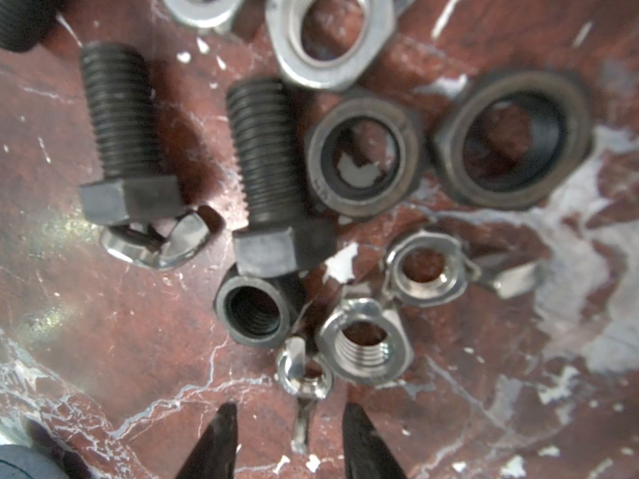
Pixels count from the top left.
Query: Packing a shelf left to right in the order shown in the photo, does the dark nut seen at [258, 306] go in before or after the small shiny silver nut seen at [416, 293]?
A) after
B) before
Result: B
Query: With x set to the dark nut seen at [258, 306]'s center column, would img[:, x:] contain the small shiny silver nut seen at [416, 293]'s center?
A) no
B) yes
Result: B
